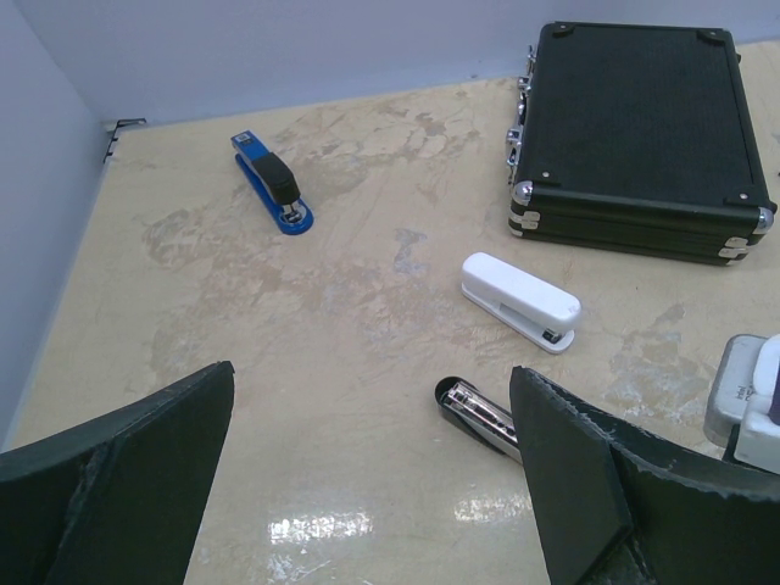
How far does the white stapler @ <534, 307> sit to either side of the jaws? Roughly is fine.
Approximately 0.11 m to the right.
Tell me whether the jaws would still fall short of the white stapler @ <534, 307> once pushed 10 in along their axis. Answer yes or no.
No.
